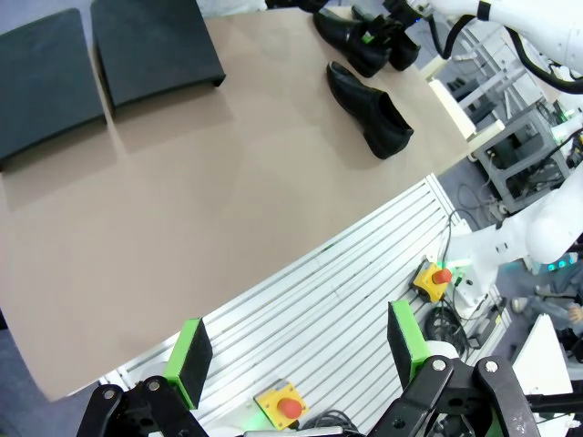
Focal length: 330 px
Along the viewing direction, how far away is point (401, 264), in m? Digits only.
0.838
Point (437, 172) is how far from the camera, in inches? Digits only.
32.7
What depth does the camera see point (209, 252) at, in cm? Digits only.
52.5
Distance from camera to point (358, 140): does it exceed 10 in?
Yes
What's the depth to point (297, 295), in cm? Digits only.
70.7
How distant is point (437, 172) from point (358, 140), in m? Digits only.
0.269
